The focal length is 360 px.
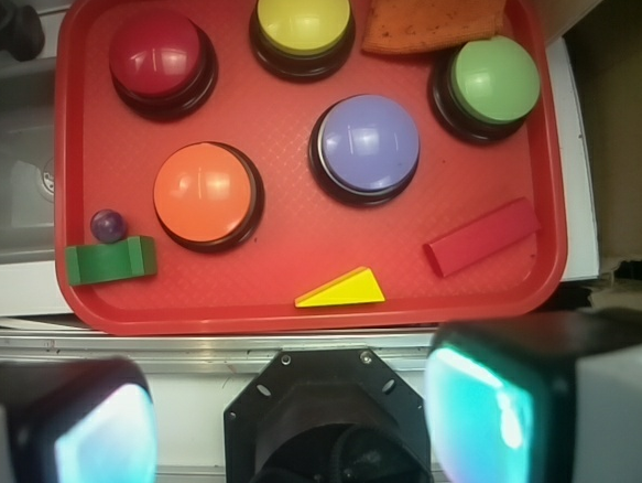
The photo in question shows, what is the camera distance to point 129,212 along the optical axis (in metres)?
0.280

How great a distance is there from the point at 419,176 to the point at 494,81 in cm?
9.3

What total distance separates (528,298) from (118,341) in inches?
12.84

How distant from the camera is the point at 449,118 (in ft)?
0.980

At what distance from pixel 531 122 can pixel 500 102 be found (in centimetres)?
4.7

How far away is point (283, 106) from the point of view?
0.295 meters

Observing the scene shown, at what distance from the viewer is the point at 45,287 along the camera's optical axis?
27.4 centimetres

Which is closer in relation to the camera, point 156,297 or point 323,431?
point 323,431

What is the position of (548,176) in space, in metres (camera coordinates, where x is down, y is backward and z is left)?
(-0.053, -0.302, -0.187)

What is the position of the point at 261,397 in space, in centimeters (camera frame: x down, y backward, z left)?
(11.3, -25.6, 4.3)

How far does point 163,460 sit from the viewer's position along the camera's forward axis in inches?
10.55

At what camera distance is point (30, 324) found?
0.882ft

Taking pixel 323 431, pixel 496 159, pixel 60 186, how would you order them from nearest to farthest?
1. pixel 323 431
2. pixel 60 186
3. pixel 496 159

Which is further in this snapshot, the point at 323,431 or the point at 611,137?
the point at 611,137

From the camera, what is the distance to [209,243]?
260mm

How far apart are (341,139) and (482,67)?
0.420 ft

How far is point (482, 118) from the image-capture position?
0.287 m

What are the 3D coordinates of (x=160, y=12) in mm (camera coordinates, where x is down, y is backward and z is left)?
(-176, -262, 122)

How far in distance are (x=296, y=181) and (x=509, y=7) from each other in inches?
9.69

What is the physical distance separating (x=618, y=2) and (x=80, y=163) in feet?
1.586

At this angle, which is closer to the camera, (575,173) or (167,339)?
(167,339)

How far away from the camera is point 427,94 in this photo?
0.307 metres

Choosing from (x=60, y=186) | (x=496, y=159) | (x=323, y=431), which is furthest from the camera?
(x=496, y=159)
